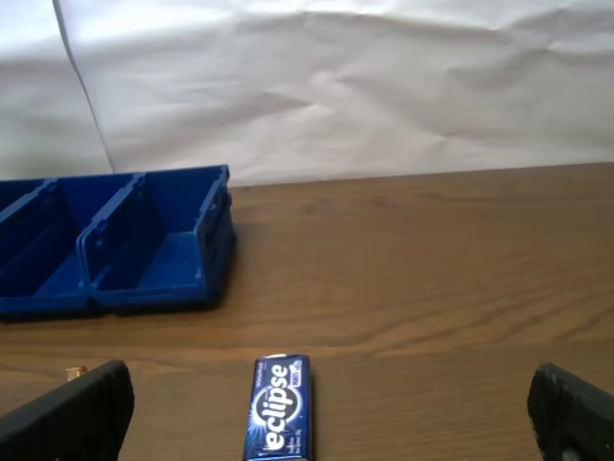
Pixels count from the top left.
Q1. Is the blue rectangular mint tin at pixel (278,434) higher or lower than the gripper's aim point in the wrist camera, and by what distance?
A) down: 15 cm
B) up: 15 cm
A1. A

Q2. Is the blue box at pixel (159,236) at a distance of less than 100 cm from the tips of the gripper fingers?
A) Yes
B) No
A2. A

Q3. Does reaching the blue rectangular mint tin at pixel (278,434) mean moving the hand left or right?
A) left
B) right
A3. A

Q4. How far must you still advance to be level with the blue rectangular mint tin at pixel (278,434)?
A) 9 cm
B) 5 cm
A4. A

